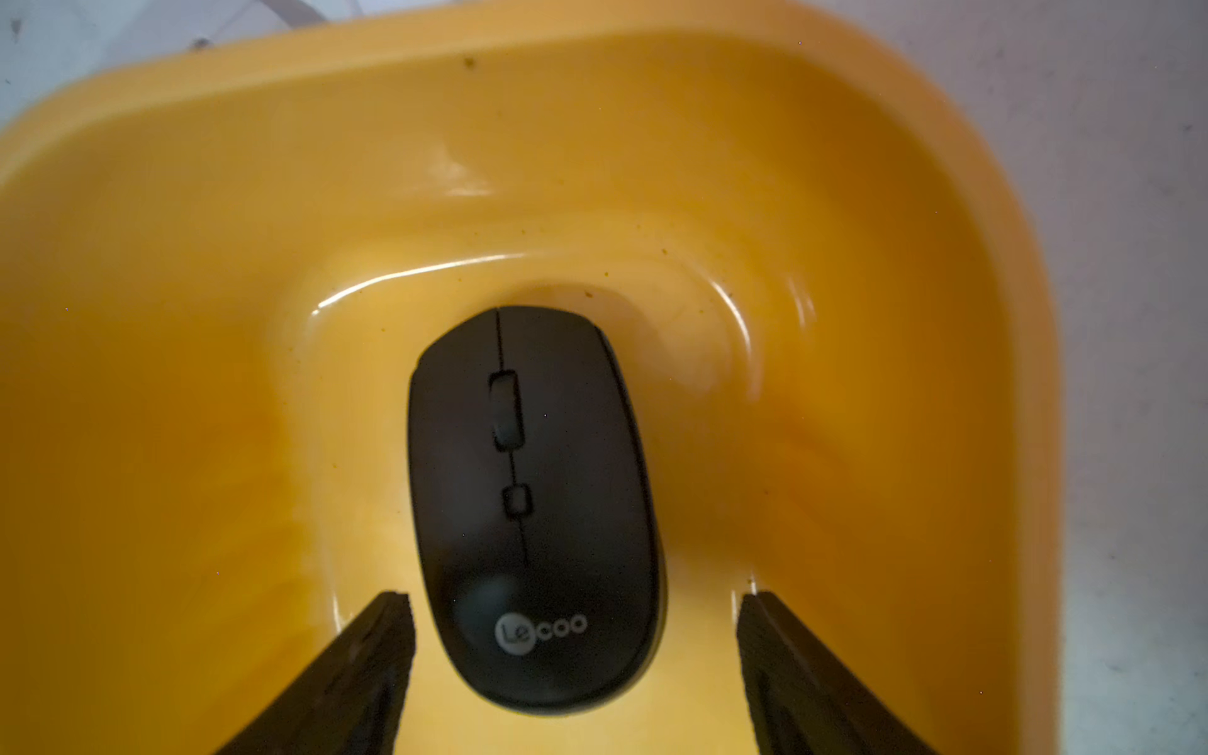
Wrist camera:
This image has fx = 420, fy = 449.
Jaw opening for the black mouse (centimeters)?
Around 5.4 centimeters.
